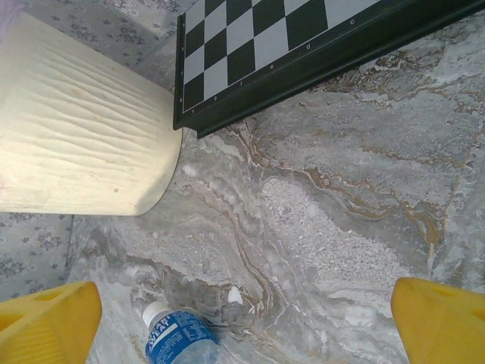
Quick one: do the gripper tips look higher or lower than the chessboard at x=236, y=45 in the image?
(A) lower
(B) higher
(A) lower
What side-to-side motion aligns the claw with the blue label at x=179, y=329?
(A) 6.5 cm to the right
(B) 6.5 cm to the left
(B) 6.5 cm to the left
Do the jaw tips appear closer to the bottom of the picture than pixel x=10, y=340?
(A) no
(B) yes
(A) no
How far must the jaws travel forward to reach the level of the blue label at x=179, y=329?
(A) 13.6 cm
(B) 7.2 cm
(A) 13.6 cm
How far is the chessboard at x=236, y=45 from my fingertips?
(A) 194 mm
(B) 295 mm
(B) 295 mm
